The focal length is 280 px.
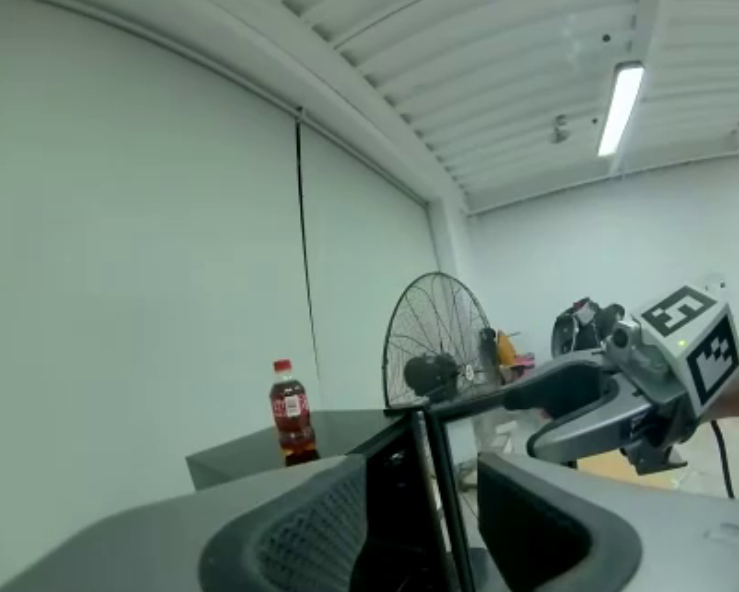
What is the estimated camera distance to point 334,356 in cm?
137.7

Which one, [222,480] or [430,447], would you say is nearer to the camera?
[222,480]

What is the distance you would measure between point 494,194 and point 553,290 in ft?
4.666

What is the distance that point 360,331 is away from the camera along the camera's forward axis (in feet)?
5.202

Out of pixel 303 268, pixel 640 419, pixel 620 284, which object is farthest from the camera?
pixel 620 284

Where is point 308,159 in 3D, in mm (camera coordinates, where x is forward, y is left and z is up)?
(1542, 363, 777)

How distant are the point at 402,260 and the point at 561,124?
199.7 cm

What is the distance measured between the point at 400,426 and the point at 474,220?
11.311 feet

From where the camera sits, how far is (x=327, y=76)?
1431mm

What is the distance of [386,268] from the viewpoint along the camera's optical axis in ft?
6.427

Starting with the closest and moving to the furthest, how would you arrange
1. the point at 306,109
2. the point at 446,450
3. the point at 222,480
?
1. the point at 222,480
2. the point at 446,450
3. the point at 306,109

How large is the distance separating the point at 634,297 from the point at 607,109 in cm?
212.3

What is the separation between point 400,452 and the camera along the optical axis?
0.543 m

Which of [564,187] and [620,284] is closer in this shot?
[620,284]

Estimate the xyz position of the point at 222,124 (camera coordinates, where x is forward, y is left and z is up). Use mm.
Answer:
(1110, 673, 754)

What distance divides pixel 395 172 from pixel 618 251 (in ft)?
8.774

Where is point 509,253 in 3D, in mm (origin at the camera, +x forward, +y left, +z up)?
(3147, -1714, 555)

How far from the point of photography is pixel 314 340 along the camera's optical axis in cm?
130.6

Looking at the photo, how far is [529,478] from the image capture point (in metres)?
0.063

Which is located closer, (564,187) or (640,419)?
(640,419)

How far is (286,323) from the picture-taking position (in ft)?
3.959

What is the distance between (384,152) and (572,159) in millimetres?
2279

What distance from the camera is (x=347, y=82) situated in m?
1.554
